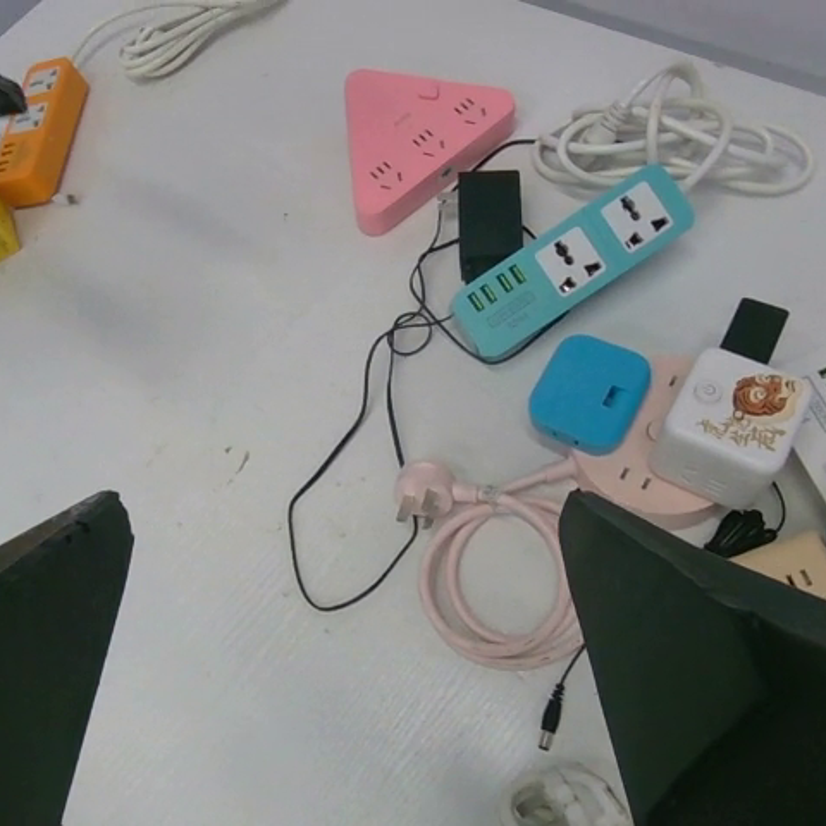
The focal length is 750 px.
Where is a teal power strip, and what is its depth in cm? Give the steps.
Pixel: (623, 228)
Opposite edges: (467, 332), (680, 189)
Size in pixels = sqrt((680 - 467)^2 + (332 - 189)^2) = 257 px
True size: about 15.8 cm
Distance = focal length * true size / size in pixels = 750 * 15.8 / 257 = 46.1 cm
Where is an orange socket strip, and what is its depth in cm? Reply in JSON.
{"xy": [35, 141], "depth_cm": 66.2}
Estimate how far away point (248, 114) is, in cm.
66.5
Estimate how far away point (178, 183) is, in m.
0.647
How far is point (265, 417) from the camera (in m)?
0.522
